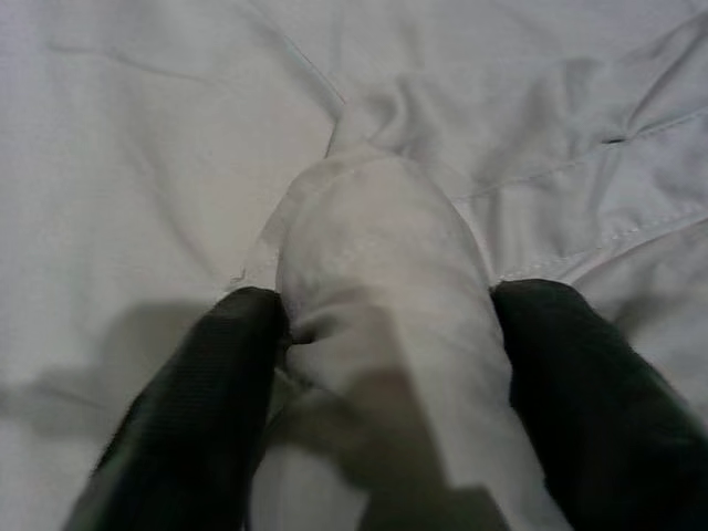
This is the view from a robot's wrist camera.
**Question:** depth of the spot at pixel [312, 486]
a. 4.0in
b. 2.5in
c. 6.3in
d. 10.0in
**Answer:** b

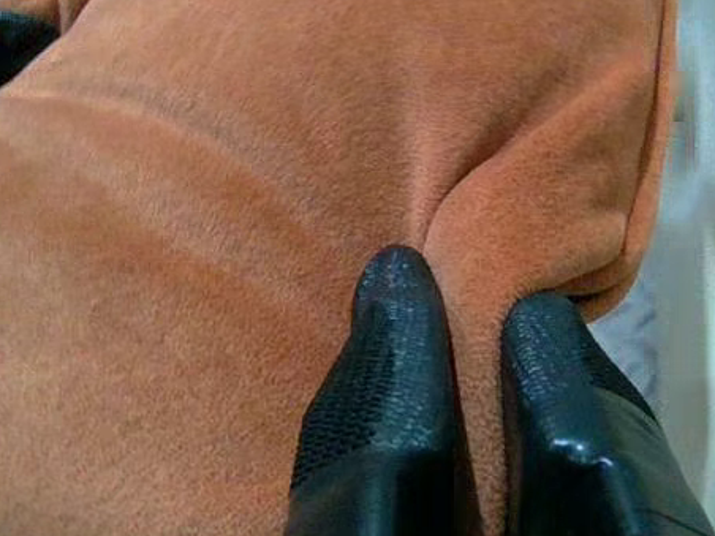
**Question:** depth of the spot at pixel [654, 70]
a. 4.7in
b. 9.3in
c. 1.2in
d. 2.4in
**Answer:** a

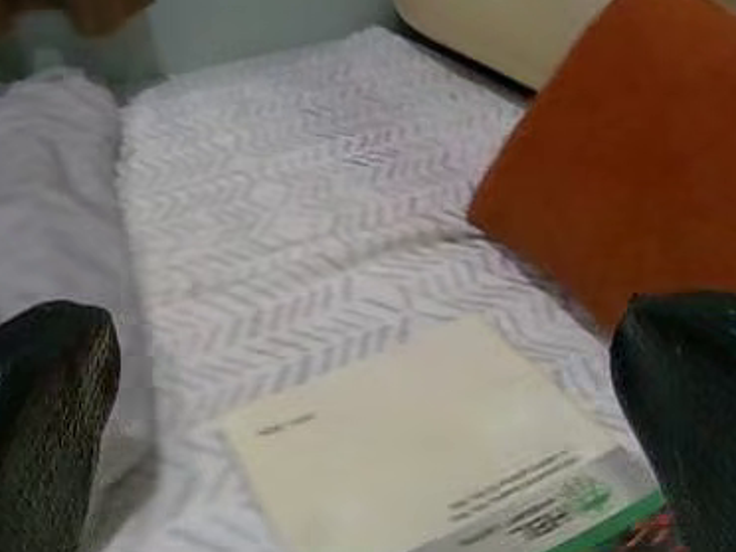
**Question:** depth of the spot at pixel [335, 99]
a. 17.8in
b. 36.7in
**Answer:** b

